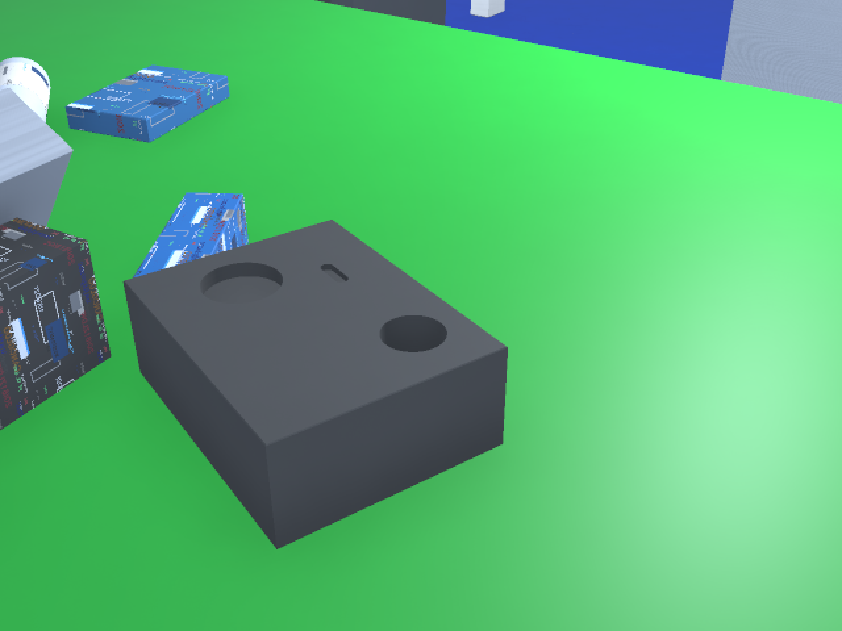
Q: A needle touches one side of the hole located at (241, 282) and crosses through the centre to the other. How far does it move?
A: 1.6 inches.
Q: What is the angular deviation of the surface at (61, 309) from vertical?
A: 0°.
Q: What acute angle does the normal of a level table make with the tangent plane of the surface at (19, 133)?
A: 56°.
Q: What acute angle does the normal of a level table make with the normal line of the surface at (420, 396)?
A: 90°.
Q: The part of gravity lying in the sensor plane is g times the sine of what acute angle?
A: 58°.
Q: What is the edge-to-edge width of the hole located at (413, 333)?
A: 1.2 inches.
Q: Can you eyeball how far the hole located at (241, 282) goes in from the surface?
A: 0.3 inches.
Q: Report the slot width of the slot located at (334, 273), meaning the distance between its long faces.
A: 0.3 inches.
